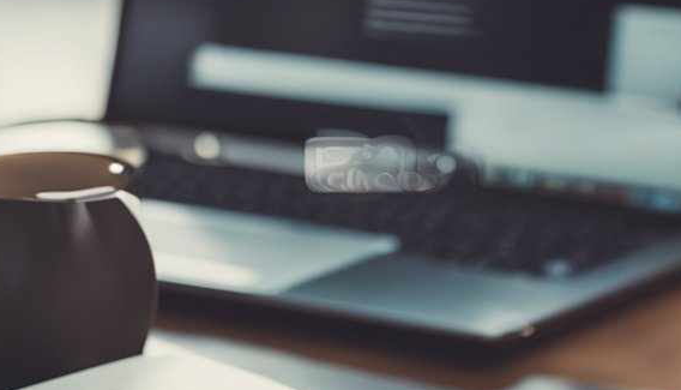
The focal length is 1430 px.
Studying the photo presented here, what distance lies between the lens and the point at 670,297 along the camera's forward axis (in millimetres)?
894

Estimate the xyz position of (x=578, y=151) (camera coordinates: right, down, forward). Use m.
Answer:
(0.17, -0.03, 1.01)

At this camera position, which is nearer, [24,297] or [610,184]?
[24,297]

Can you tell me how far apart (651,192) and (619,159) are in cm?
3

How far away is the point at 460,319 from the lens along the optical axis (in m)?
0.78

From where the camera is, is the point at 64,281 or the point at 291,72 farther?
the point at 291,72

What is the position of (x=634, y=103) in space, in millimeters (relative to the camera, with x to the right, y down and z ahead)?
(204, -63, 1000)

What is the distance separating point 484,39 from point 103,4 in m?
3.14

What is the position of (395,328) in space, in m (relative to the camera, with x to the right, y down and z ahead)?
(0.03, 0.07, 0.79)

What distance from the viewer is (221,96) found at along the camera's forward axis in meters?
1.17

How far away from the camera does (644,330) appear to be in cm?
83

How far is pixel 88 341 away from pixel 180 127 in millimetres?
520

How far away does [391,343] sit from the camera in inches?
31.5

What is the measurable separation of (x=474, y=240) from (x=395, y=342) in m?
0.14

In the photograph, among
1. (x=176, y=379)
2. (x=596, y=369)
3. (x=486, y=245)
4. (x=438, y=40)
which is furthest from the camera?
(x=438, y=40)

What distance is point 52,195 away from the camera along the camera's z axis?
0.68 meters

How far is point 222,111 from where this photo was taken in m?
1.16

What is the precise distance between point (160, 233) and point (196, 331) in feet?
0.43

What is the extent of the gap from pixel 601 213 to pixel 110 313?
1.40 feet

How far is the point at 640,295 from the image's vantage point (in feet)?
2.89

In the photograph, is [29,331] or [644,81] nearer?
[29,331]

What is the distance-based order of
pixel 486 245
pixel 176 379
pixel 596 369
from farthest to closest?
1. pixel 486 245
2. pixel 596 369
3. pixel 176 379

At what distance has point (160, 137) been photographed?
3.86 ft
